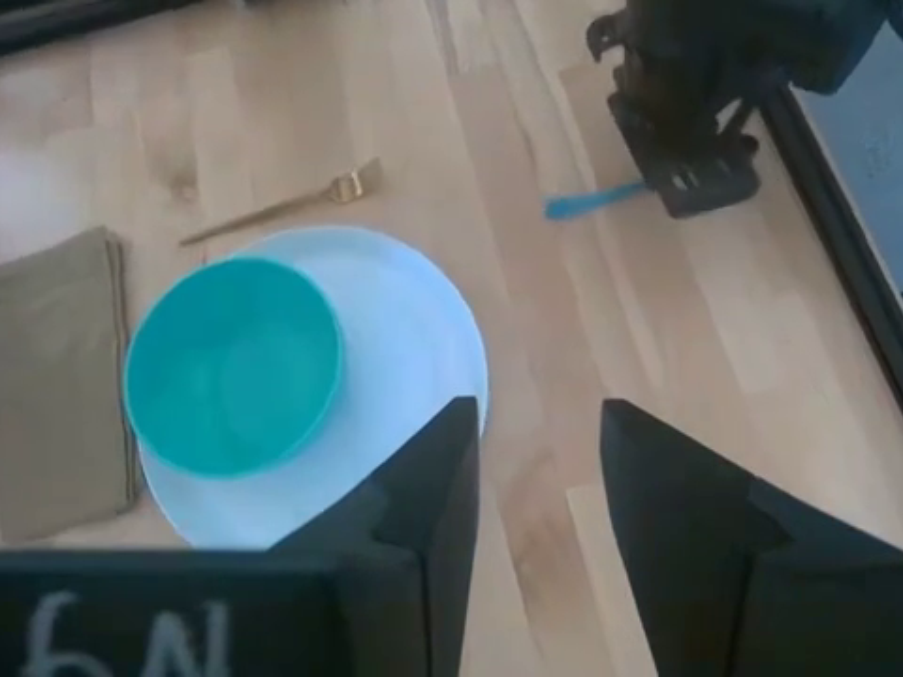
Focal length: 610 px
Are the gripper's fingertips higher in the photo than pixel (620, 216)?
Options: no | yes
no
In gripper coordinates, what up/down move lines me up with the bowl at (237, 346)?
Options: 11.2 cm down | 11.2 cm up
11.2 cm down
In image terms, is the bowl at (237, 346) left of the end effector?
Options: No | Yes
Yes
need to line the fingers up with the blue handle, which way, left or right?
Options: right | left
right
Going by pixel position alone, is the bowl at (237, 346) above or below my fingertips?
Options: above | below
above
